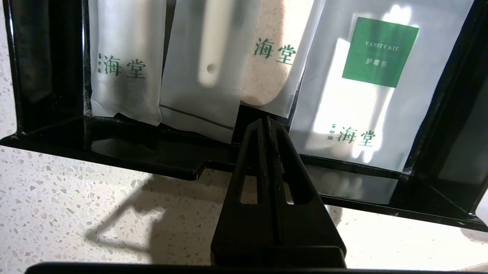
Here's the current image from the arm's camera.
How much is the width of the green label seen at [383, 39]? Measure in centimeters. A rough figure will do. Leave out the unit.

3

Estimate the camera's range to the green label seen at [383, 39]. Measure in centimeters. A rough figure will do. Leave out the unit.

12

